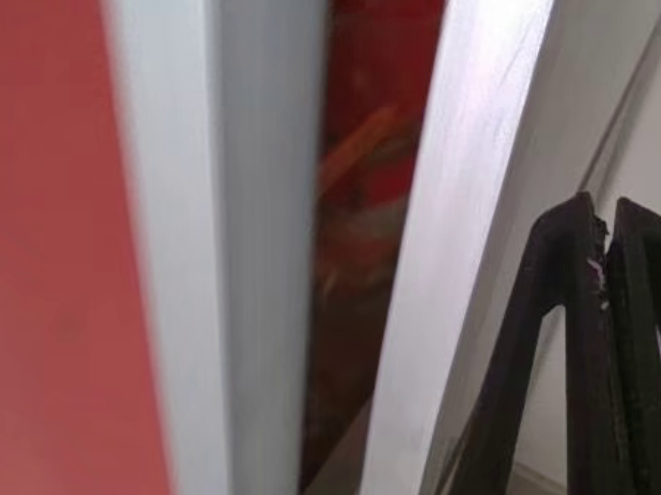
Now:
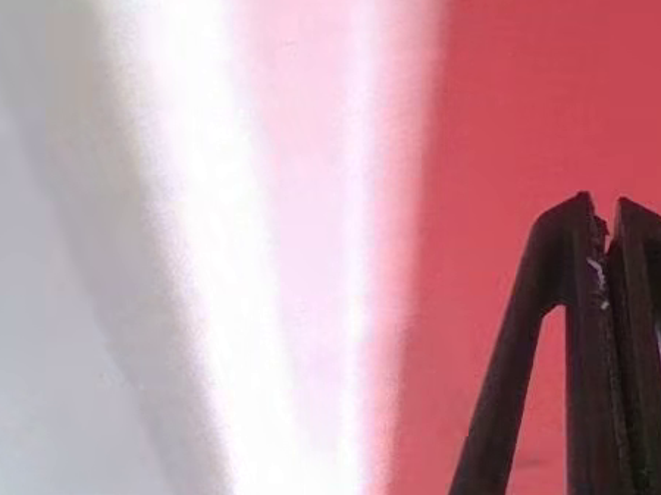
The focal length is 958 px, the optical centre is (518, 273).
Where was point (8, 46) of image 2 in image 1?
out of view
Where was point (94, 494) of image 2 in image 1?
out of view
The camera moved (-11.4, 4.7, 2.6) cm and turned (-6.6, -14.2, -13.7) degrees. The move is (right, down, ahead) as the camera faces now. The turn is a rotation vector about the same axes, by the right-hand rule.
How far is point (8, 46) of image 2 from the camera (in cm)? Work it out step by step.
In image 1: out of view, so can't triangulate
Depth ≈ 30.1 cm
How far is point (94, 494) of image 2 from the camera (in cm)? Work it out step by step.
In image 1: out of view, so can't triangulate
Depth ≈ 50.6 cm
